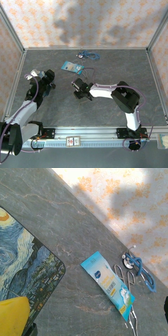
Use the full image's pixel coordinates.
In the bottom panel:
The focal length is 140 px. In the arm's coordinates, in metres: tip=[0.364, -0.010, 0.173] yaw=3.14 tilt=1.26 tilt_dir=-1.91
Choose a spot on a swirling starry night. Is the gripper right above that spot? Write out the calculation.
Swirling starry night: at (15, 262)
Where the gripper would land: (13, 330)
Offset right in the picture: about -0.042 m
Offset up in the picture: about 0.055 m
Picture right, in the arm's axes = (cos(yaw), sin(yaw)) = (cos(3.14), sin(3.14)) = (-1.000, 0.002)
Picture up, in the arm's axes = (-sin(yaw), cos(yaw)) = (-0.002, -1.000)
Move = offset right * picture right + offset up * picture up = -0.042 * (-1.000, 0.002) + 0.055 * (-0.002, -1.000) = (0.042, -0.055) m
Target = tip + move = (0.364, -0.010) + (0.042, -0.055) = (0.406, -0.065) m
Length of the move = sqrt(0.042^2 + (-0.055)^2) = 0.069 m
Lined up (within 0.02 m)? 0.069 >= 0.02, so no
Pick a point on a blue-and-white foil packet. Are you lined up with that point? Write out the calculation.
Blue-and-white foil packet: at (107, 287)
Where the gripper would land: (13, 330)
Offset right in the picture: about 0.176 m
Offset up in the picture: about 0.110 m
Picture right, in the arm's axes = (cos(yaw), sin(yaw)) = (cos(3.14), sin(3.14)) = (-1.000, 0.002)
Picture up, in the arm's axes = (-sin(yaw), cos(yaw)) = (-0.002, -1.000)
Move = offset right * picture right + offset up * picture up = 0.176 * (-1.000, 0.002) + 0.110 * (-0.002, -1.000) = (-0.176, -0.110) m
Target = tip + move = (0.364, -0.010) + (-0.176, -0.110) = (0.188, -0.120) m
Length of the move = sqrt((-0.176)^2 + (-0.110)^2) = 0.208 m
Lined up (within 0.02 m)? 0.208 >= 0.02, so no
